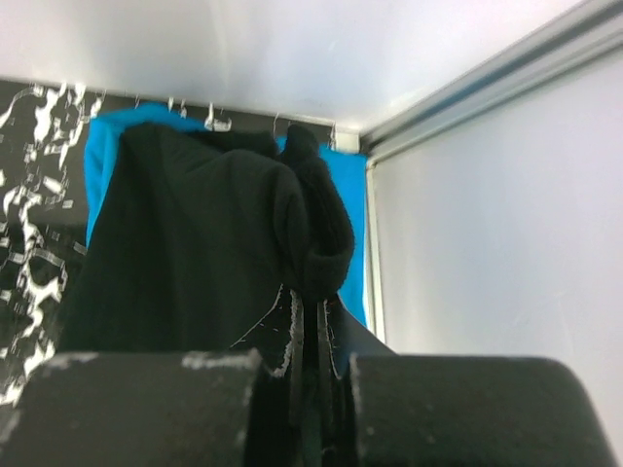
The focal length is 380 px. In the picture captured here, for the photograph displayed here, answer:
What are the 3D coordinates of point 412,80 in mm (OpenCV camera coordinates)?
(78, -127, 307)

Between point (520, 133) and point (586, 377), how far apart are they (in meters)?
0.174

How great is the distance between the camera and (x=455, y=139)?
1.110ft

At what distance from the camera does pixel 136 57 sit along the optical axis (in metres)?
0.257

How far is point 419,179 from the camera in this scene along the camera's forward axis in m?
0.381

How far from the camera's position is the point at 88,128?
0.954 ft

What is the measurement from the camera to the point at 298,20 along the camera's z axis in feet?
0.743

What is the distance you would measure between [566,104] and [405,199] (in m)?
0.172

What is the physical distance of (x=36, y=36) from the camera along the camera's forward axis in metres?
0.229

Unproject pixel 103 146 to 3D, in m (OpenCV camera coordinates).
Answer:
(-0.153, -0.066, 0.273)

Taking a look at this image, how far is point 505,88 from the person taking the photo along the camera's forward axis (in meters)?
0.279

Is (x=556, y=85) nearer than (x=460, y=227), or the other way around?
(x=556, y=85)

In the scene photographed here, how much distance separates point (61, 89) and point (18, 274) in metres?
0.141

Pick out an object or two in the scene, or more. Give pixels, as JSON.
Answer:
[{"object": "bright blue t-shirt", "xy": [348, 208]}, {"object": "black t-shirt", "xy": [195, 243]}]

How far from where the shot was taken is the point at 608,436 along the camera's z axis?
0.234 metres

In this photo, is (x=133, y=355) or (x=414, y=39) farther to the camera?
(x=414, y=39)

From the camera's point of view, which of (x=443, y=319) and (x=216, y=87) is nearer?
(x=216, y=87)

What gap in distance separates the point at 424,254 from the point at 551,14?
215mm
